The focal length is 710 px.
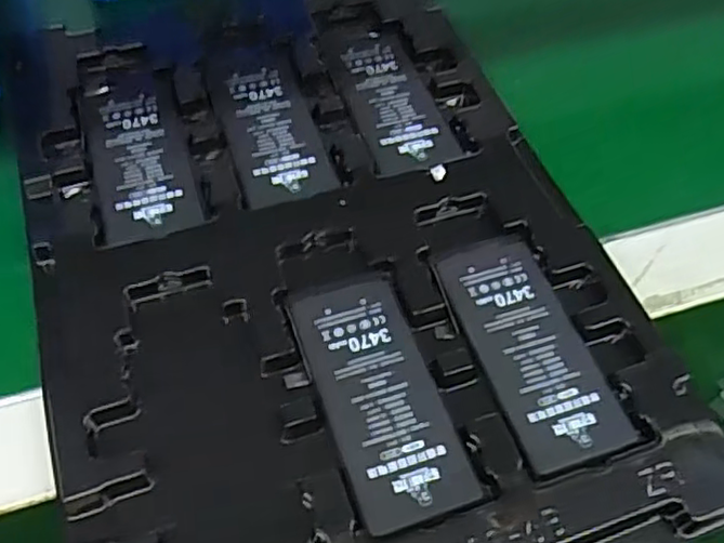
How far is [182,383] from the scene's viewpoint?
0.27 meters

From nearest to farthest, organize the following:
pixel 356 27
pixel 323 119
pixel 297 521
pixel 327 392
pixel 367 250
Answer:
pixel 297 521 < pixel 327 392 < pixel 367 250 < pixel 323 119 < pixel 356 27

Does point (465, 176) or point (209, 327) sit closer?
point (209, 327)

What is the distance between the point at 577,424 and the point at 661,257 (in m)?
0.10

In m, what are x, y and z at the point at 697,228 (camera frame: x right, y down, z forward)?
(0.153, -0.020, 0.326)

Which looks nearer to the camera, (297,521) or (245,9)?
(297,521)

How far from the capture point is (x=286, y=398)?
0.27 m

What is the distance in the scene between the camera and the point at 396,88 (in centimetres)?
36.1

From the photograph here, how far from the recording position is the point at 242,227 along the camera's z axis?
30.6 cm

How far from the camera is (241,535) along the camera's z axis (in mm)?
237

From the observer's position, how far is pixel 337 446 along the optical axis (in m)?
0.26

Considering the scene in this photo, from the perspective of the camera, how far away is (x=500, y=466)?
0.820 ft

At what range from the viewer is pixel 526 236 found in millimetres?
308

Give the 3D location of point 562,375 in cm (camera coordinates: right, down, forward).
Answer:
(7.7, 4.0, 27.3)

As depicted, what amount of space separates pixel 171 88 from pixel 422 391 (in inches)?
7.79

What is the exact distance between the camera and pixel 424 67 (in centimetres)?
37.1

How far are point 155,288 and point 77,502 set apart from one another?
3.40 inches

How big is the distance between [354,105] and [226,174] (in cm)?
7.5

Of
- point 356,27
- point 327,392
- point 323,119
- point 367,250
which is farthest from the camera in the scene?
point 356,27

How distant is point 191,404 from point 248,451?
0.03m

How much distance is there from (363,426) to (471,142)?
15.1 cm

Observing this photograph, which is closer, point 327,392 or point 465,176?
point 327,392

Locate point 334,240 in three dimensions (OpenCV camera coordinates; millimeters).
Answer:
(-11, -13, 302)
